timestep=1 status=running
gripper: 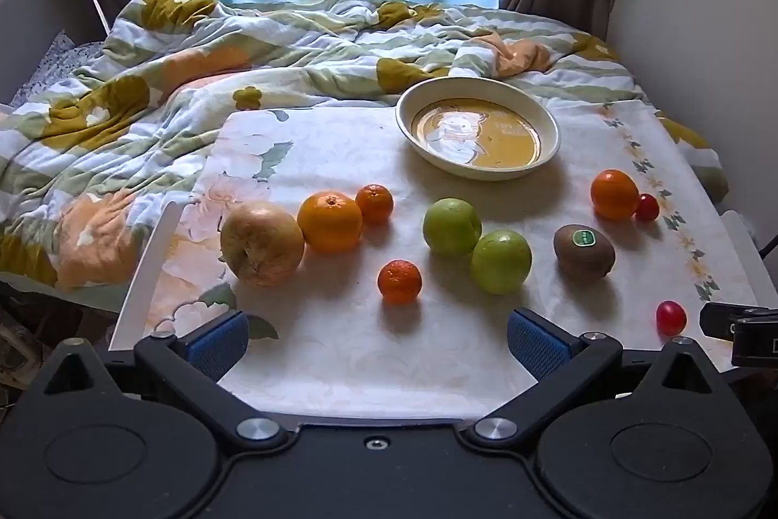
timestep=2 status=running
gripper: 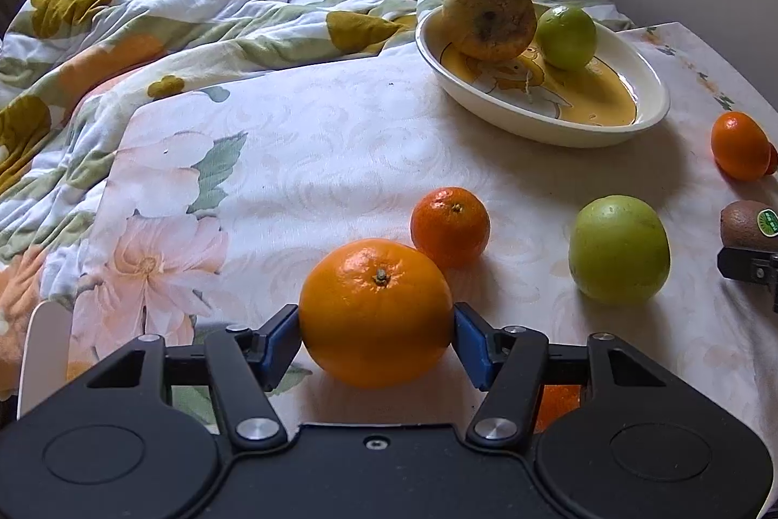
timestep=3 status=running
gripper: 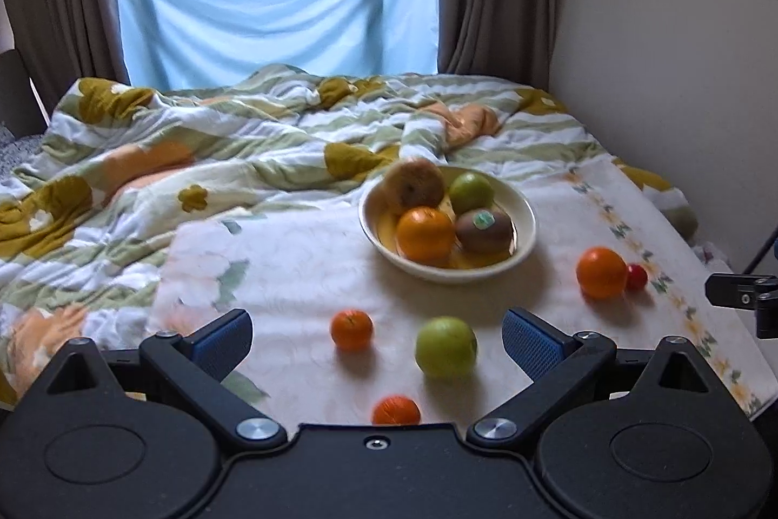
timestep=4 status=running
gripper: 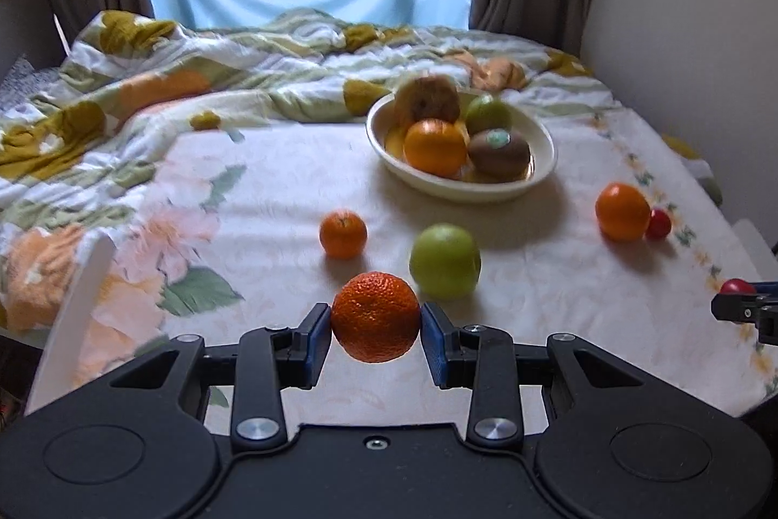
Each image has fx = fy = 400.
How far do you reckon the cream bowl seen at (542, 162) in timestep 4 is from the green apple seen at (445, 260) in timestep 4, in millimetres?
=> I get 186 mm.
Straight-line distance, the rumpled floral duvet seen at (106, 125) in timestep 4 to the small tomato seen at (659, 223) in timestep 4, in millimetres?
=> About 1054 mm, straight-line.
